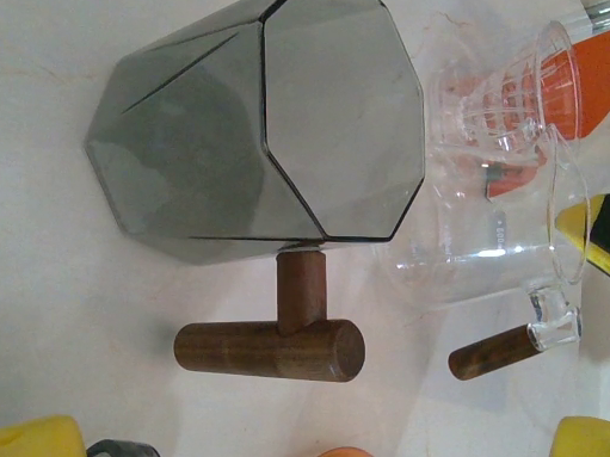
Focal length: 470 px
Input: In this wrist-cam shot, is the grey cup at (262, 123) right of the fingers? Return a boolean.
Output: False
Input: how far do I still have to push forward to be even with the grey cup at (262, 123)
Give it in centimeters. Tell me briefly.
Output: 5.3 cm from the fingertips.
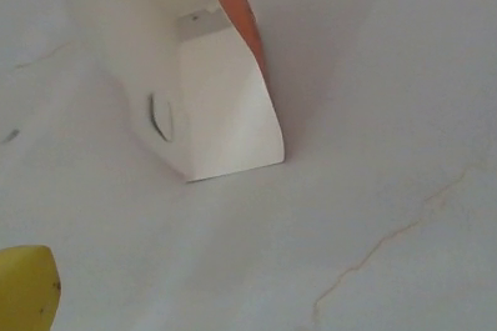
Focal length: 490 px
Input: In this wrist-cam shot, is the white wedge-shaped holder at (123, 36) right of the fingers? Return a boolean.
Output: False
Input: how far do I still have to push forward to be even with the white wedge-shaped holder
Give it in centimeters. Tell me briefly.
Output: 16.7 cm from the fingertips.
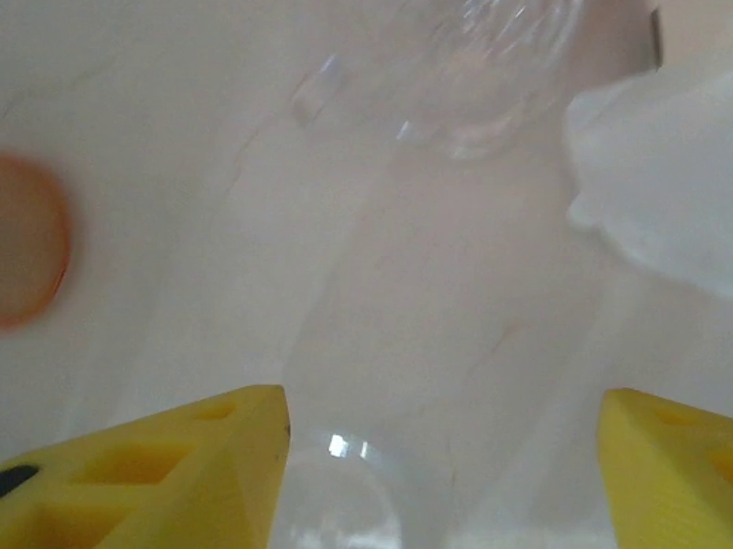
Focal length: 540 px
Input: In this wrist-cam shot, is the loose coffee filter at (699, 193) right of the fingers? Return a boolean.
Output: True
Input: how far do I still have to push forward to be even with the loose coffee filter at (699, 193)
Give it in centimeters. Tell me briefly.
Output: 15.1 cm from the fingertips.
